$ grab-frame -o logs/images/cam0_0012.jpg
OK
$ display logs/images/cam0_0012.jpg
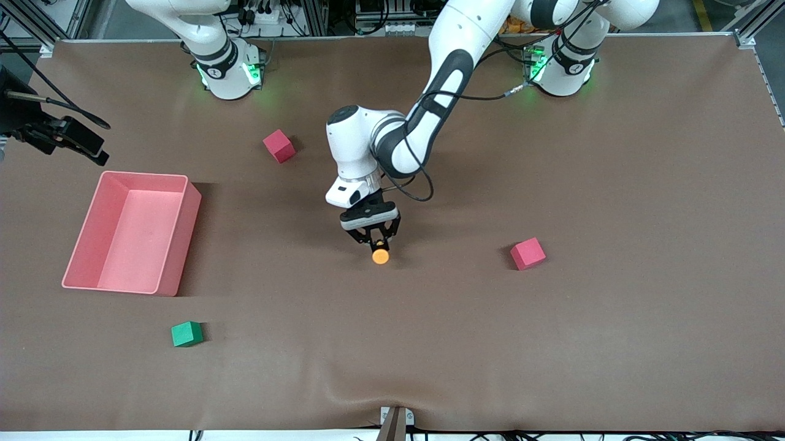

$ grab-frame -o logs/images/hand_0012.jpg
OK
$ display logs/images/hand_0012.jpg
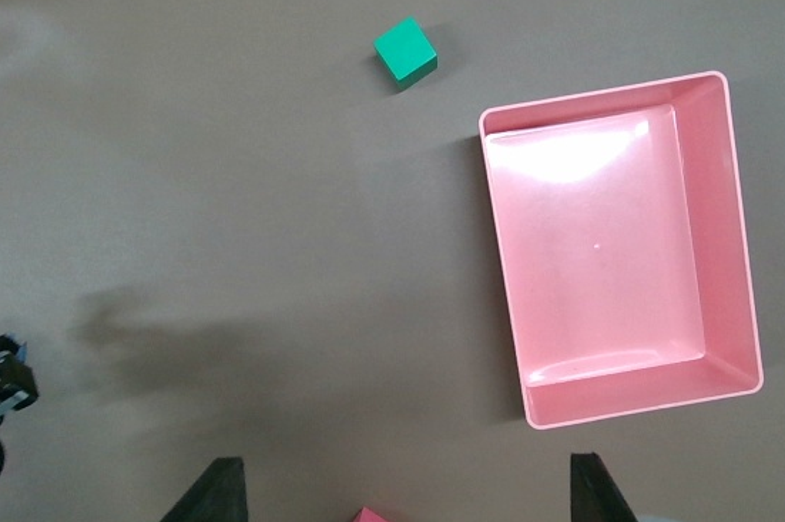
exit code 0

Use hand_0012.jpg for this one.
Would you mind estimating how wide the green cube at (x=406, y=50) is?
5.1 cm.

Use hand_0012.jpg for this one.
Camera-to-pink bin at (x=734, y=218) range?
55.6 cm.

